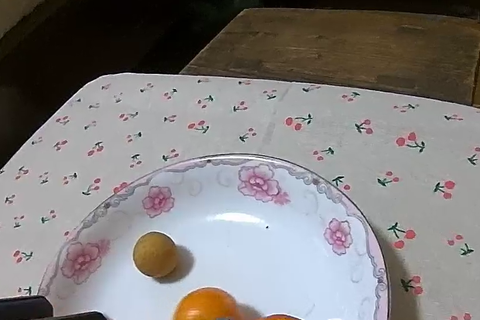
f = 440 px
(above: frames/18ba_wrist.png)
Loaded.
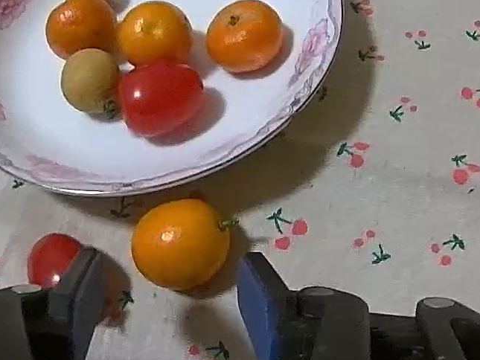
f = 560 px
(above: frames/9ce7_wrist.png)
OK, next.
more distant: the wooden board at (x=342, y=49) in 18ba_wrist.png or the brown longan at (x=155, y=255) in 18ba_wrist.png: the wooden board
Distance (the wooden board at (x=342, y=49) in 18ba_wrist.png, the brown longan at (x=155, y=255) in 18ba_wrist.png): 27.0 centimetres
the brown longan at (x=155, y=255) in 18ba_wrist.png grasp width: 2.7 centimetres
